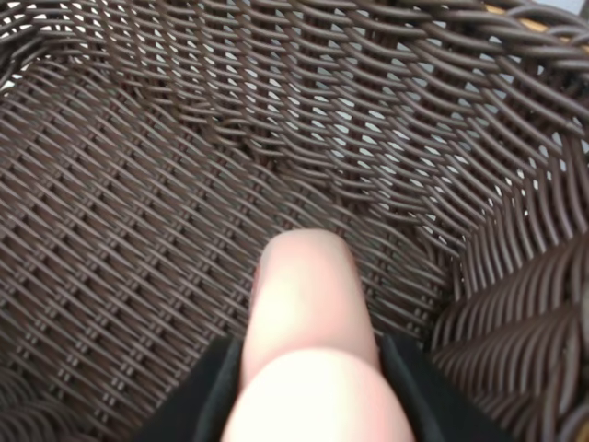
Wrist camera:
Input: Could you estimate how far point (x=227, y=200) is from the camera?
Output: 302 millimetres or so.
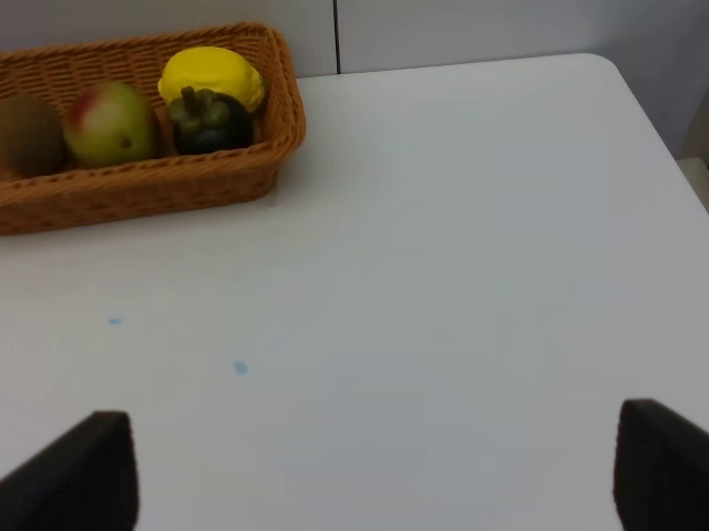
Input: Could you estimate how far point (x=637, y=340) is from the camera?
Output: 442 millimetres or so.
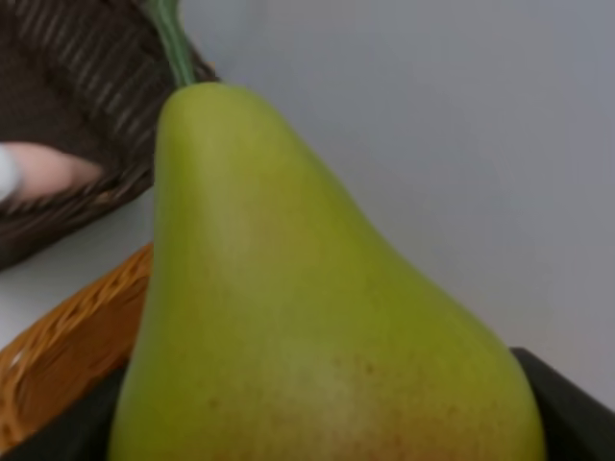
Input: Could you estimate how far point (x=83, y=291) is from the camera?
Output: 303 millimetres or so.
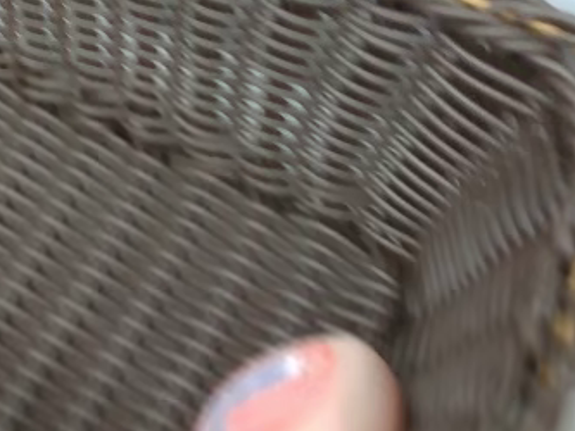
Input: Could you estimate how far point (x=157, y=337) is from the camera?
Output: 382 millimetres or so.
